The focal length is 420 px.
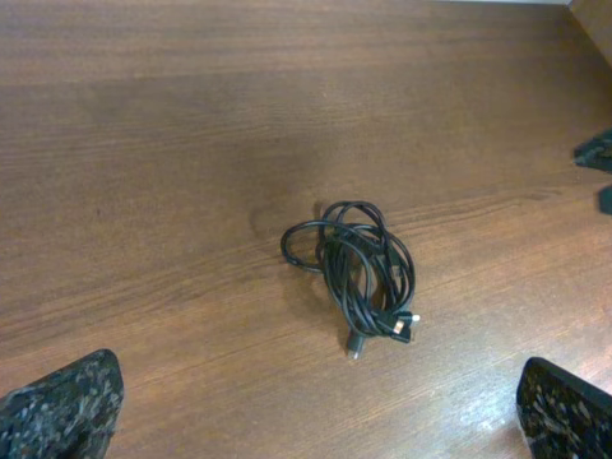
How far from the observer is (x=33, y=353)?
0.354 metres

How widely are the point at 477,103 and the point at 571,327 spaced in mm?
366

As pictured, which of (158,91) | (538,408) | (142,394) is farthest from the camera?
(158,91)

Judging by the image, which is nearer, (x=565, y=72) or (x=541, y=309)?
(x=541, y=309)

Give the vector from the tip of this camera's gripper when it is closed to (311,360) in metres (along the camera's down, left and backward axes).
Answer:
(0.097, -0.002, -0.320)

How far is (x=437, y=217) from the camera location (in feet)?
1.758

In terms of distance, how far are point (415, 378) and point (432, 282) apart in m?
0.116

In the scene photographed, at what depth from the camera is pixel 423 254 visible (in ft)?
1.657

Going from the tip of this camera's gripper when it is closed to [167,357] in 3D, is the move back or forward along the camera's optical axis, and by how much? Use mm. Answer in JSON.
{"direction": "forward", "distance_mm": 286}

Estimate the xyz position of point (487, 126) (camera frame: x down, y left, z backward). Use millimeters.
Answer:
(-163, -289, -642)

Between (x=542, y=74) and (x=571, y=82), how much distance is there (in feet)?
0.243

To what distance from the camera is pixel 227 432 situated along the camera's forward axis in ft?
1.210

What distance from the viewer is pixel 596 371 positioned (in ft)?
1.657

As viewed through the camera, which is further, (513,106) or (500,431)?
(513,106)

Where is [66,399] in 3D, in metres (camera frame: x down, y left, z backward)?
(0.031, 0.043, -0.076)

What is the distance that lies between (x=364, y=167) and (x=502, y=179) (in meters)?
0.228

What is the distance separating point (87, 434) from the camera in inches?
3.32

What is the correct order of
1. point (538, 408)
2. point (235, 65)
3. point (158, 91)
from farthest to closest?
point (235, 65) > point (158, 91) > point (538, 408)

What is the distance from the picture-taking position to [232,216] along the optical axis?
1.496 ft

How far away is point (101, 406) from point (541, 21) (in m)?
1.033

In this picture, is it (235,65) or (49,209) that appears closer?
(49,209)

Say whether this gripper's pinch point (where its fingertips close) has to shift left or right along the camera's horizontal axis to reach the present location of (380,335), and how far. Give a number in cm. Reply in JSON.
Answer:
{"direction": "right", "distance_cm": 7.0}

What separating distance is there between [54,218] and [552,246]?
24.31 inches

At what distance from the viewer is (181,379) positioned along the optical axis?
1.235ft

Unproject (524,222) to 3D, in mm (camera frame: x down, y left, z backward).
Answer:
(-10, -315, -578)

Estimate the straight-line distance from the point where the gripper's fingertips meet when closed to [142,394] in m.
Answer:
0.324

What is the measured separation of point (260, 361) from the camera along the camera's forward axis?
40.2 cm
